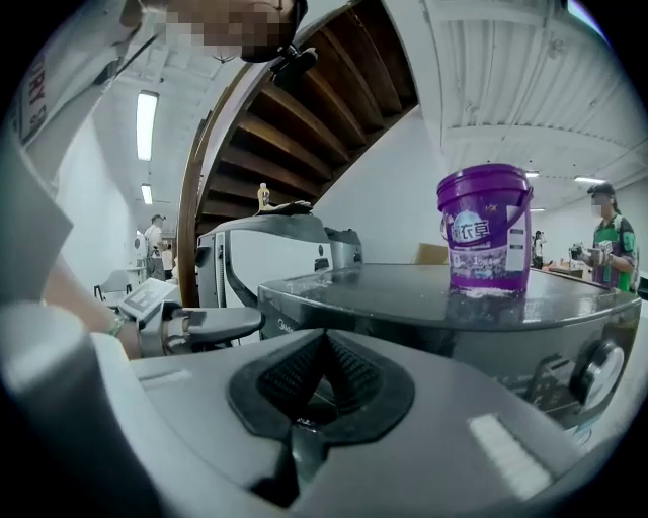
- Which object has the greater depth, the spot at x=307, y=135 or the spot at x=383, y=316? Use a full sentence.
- Of the pair the spot at x=307, y=135 and the spot at x=383, y=316, the one farther out is the spot at x=307, y=135.
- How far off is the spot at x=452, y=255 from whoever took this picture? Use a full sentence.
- The spot at x=452, y=255 is at a depth of 209 millimetres.
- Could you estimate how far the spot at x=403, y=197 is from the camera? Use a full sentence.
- In camera coordinates, the spot at x=403, y=197 has a depth of 1404 millimetres.
